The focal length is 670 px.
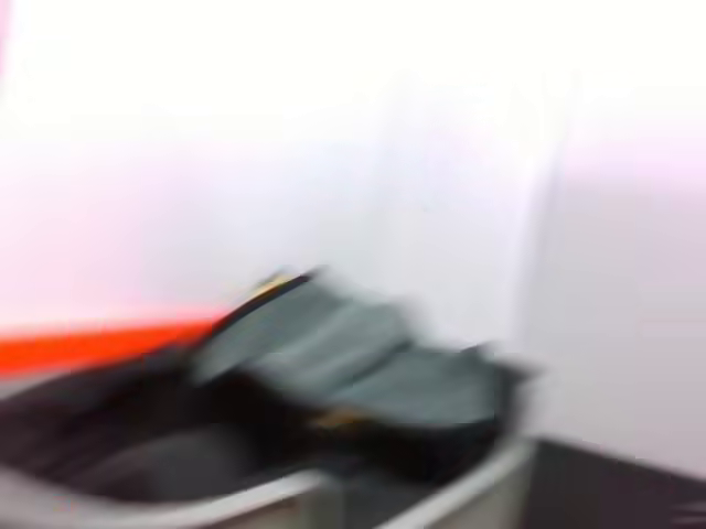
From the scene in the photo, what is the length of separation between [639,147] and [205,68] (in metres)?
0.511

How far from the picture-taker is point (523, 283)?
81.4cm

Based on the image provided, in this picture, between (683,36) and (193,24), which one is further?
(683,36)

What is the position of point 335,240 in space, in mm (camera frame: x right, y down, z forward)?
(-9, -23, 590)

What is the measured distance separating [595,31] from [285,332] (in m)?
0.526

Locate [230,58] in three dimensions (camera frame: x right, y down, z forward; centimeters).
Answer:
(-8.3, -15.0, 48.5)

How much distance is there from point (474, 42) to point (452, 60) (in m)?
0.033

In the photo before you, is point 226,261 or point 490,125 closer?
point 226,261

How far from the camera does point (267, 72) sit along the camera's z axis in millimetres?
512

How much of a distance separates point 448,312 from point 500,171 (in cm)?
16.2

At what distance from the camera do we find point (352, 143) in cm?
58.6

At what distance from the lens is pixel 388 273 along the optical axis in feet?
2.127

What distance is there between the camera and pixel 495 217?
0.737 metres

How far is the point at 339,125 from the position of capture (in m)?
0.572

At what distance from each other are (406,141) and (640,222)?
31.5 cm

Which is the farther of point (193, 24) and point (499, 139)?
point (499, 139)

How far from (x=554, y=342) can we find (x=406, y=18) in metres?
0.429

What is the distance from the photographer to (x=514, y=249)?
781 millimetres

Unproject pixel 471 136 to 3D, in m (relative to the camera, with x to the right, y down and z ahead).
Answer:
(0.128, -0.134, 0.685)

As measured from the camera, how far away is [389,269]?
0.647 metres

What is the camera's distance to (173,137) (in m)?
0.470
